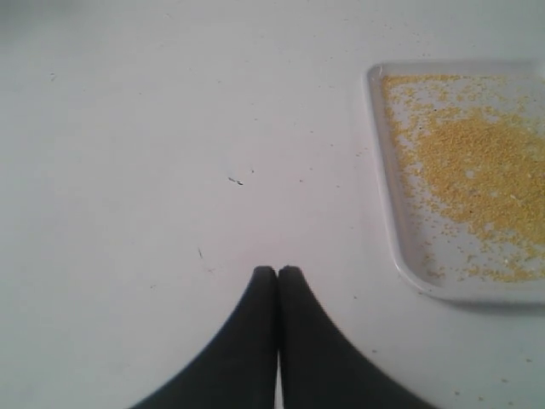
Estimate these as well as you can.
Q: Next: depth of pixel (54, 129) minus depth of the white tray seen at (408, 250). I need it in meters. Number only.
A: 0.105
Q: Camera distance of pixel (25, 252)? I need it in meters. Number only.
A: 0.278
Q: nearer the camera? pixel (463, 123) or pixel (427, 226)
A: pixel (427, 226)
